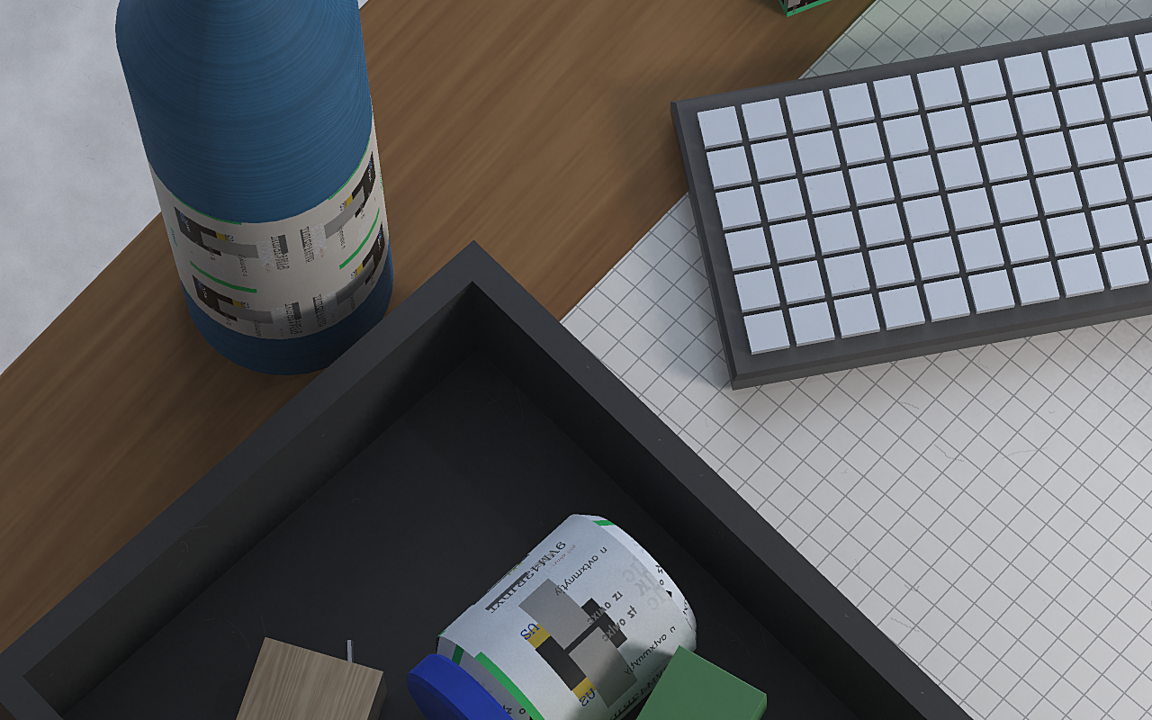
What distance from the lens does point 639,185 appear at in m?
1.514

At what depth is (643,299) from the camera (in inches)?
58.82

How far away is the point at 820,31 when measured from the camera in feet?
5.056

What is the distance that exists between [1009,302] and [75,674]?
0.410 meters

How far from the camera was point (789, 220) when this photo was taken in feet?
4.894

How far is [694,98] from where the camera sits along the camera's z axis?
1514 millimetres

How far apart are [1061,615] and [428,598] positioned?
0.256 metres

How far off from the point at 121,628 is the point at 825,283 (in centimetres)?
32.3

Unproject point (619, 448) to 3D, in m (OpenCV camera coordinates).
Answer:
(0.017, 0.035, 1.419)

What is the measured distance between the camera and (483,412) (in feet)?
4.830

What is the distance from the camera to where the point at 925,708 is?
4.428 feet

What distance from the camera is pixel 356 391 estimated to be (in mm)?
1408

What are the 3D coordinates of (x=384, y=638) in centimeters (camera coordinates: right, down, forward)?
(-7.7, 11.2, 143.6)

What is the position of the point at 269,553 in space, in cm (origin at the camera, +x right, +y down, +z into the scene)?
(-12.4, 7.9, 145.0)

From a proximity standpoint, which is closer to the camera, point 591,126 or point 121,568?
point 121,568

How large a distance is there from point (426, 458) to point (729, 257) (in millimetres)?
152

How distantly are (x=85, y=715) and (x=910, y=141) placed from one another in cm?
41.7

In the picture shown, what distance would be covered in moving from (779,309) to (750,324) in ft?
0.050

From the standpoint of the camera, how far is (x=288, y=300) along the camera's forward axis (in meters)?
1.410

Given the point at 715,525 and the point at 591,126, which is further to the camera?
the point at 591,126
